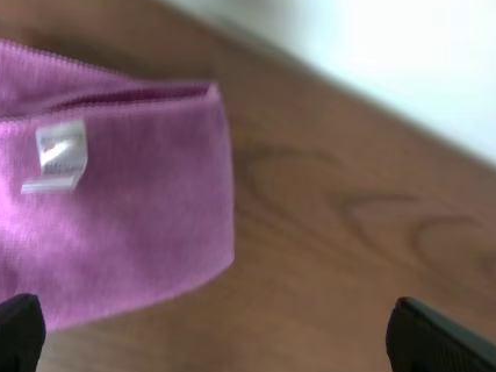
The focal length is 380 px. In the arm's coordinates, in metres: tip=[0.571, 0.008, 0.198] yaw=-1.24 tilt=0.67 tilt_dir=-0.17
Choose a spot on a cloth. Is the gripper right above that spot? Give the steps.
Cloth: at (107, 245)
Going straight down, the gripper lands at: (138, 271)
Offset right in the image ≈ -0.016 m
Offset up in the image ≈ 0.013 m
Image right, in the arm's axes = (cos(yaw), sin(yaw)) = (cos(-1.24), sin(-1.24)) = (0.325, -0.946)
Image up, in the arm's axes = (-sin(yaw), cos(yaw)) = (0.946, 0.325)
Move = offset right × image right + offset up × image up = -0.016 × (0.325, -0.946) + 0.013 × (0.946, 0.325) = (0.007, 0.019) m
Goal = tip + move = (0.571, 0.008) + (0.007, 0.019) = (0.578, 0.027) m
Length of the move = √(0.007² + 0.019²) = 0.02025 m
Lined up (within 0.02 m)? 0.02025 ≥ 0.02, so no
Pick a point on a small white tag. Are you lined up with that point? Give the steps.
Small white tag: at (60, 138)
Going straight down, the gripper lands at: (138, 271)
Offset right in the image ≈ -0.039 m
Offset up in the image ≈ 0.058 m
Image right, in the arm's axes = (cos(yaw), sin(yaw)) = (cos(-1.24), sin(-1.24)) = (0.325, -0.946)
Image up, in the arm's axes = (-sin(yaw), cos(yaw)) = (0.946, 0.325)
Move = offset right × image right + offset up × image up = -0.039 × (0.325, -0.946) + 0.058 × (0.946, 0.325) = (0.042, 0.056) m
Goal = tip + move = (0.571, 0.008) + (0.042, 0.056) = (0.613, 0.064) m
Length of the move = √(0.042² + 0.056²) = 0.070 m
Lined up (within 0.02 m)? 0.070 ≥ 0.02, so no
